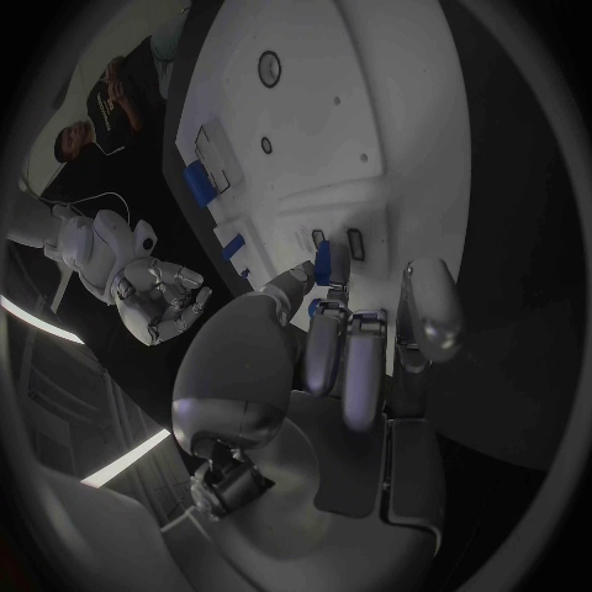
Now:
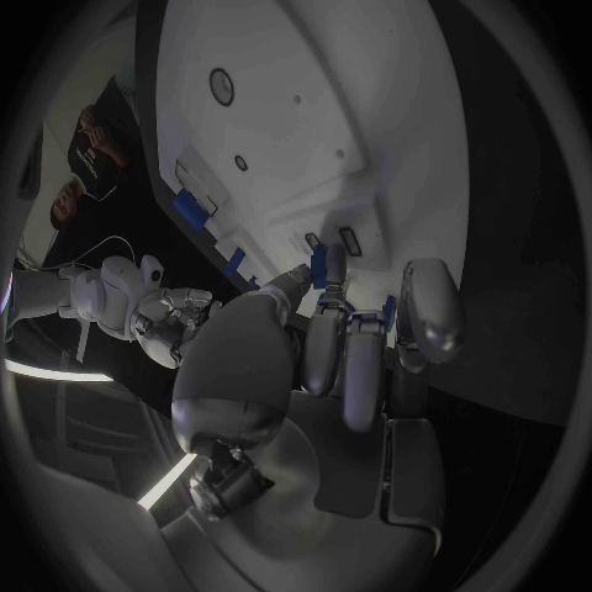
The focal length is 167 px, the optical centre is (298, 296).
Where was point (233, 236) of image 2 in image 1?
[236, 221]
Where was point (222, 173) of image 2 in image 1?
[242, 153]
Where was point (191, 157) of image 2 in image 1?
[216, 129]
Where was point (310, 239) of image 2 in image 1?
[316, 236]
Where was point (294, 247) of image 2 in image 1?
[298, 242]
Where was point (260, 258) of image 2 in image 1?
[260, 250]
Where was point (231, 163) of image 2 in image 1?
[256, 144]
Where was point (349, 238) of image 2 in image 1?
[355, 241]
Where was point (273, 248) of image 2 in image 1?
[274, 242]
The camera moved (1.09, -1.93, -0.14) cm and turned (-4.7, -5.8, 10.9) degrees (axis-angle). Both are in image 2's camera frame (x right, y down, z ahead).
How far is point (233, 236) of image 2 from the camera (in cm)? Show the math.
Same point in image 1: (236, 221)
Lens distortion: too large to triangulate
Estimated depth ~ 22.4 cm
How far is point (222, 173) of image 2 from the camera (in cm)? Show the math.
Same point in image 1: (242, 153)
Lens distortion: too large to triangulate
Estimated depth ~ 14.5 cm
